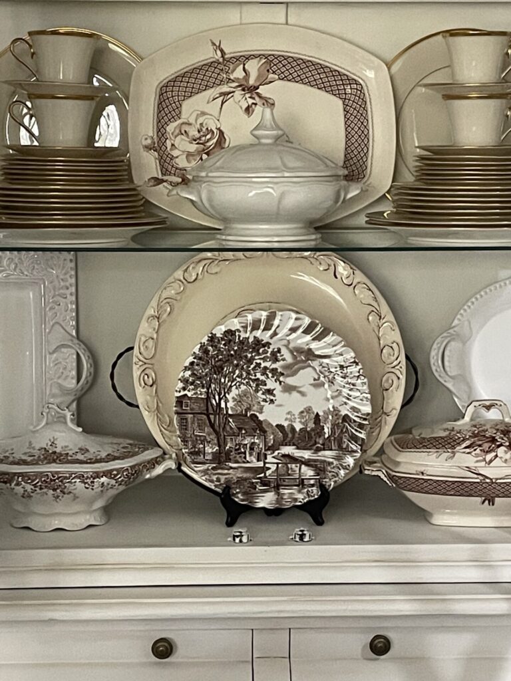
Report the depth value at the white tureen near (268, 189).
Close to 1.88 m.
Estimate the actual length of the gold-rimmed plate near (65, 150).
0.16 m or so.
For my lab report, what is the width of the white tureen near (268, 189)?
About 0.24 m across.
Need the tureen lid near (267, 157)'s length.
That's around 0.20 m.
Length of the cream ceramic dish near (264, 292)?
It's about 0.37 m long.
